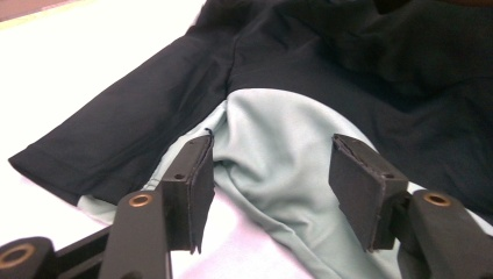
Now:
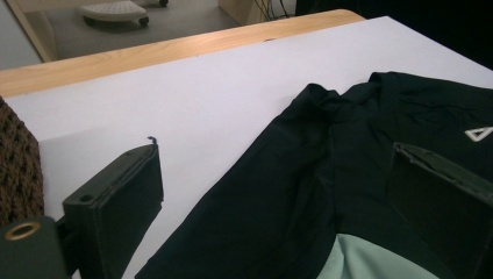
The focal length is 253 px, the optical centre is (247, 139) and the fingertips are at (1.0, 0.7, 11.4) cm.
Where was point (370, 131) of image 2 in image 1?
[276, 15]
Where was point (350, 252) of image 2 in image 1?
[230, 104]
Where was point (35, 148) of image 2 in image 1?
out of view
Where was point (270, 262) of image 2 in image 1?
[155, 133]
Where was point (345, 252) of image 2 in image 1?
[226, 106]
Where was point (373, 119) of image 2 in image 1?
[281, 5]
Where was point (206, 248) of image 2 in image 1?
[91, 133]
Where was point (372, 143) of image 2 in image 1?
[278, 24]
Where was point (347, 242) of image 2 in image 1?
[228, 96]
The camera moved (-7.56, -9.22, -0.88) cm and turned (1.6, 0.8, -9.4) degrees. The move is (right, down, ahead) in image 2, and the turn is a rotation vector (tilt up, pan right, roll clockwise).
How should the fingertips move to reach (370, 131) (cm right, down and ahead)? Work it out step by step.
Match in image 1: (276, 15)
Lens distortion: small
With the camera's turn undone = (276, 15) rotated by (-1.6, -0.8, 9.4) degrees = (291, 30)
Disparity in y = 30 - 131 = -101 px
Pixels from centre = 30 - 139 = -109 px
Depth = (focal length * move down - pixels from centre * move ahead) / disparity = (253 * (-9.22) - (-109) * (-0.88)) / (-101) = (-2332.66 - 95.92) / (-101) = -2428.58 / (-101) = 24.0 cm
Right of the camera = (x - centre x) * depth / focal length = (370 - 247) * 24.0 / 253 = 11.7 cm
Down from the camera = (y - centre y) * depth / focal length = (131 - 139) * 24.0 / 253 = -0.8 cm
From the fingertips = (right, down, depth) - fingertips = (11.7, -0.8, 24.0) - (1.0, 0.7, 11.4) = (10.7, -1.5, 12.6) cm
Between the fingers? no
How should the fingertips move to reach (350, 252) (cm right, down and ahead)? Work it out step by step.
Match in image 1: (230, 104)
Lens distortion: small
With the camera's turn undone = (230, 104) rotated by (-1.6, -0.8, 9.4) degrees = (232, 109)
Disparity in y = 109 - 252 = -143 px
Pixels from centre = 109 - 139 = -30 px
Depth = (focal length * move down - pixels from centre * move ahead) / disparity = (253 * (-9.22) - (-30) * (-0.88)) / (-143) = (-2332.66 - 26.4) / (-143) = -2359.06 / (-143) = 16.5 cm
Right of the camera ≈ 6.8 cm
Down from the camera ≈ 7.5 cm
From the fingertips = (right, down, depth) - fingertips = (6.8, 7.5, 16.5) - (1.0, 0.7, 11.4) = (5.8, 6.8, 5.1) cm
Between the fingers? no
